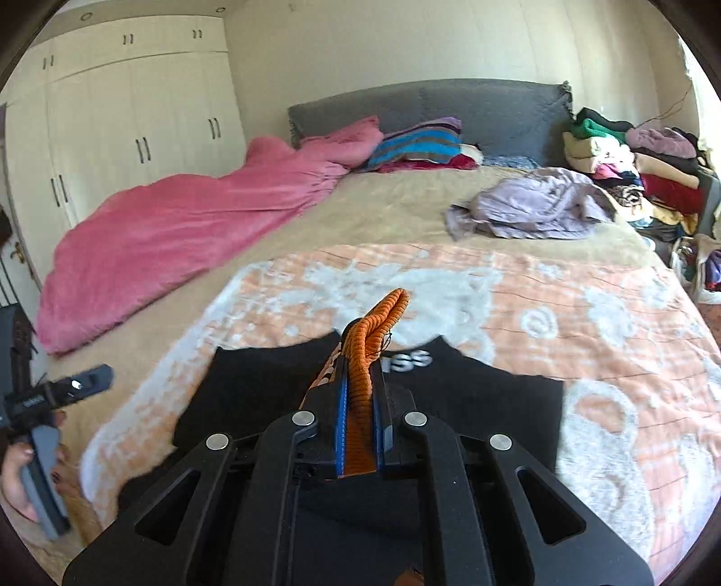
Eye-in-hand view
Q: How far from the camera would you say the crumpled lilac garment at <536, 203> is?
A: It's roughly 57.2 cm from the lens.
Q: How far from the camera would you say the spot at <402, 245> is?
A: It's roughly 56.0 cm from the lens.
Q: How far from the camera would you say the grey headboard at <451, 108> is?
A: It's roughly 146.3 cm from the lens.
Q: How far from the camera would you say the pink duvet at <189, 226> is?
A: It's roughly 65.2 cm from the lens.
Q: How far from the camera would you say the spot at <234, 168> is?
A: It's roughly 237.3 cm from the lens.
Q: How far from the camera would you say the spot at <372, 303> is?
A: It's roughly 42.7 cm from the lens.
